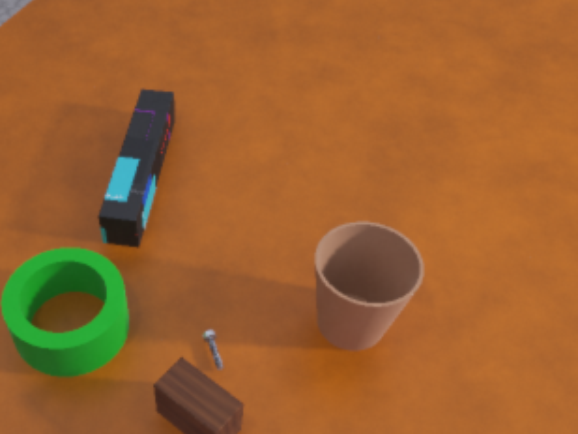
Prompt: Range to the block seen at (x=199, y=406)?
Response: 528 millimetres

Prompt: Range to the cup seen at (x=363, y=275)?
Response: 652 millimetres

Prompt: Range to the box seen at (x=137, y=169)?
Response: 700 millimetres

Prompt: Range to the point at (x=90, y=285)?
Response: 632 millimetres

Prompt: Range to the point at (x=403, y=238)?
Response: 608 millimetres

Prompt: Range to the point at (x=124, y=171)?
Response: 696 millimetres

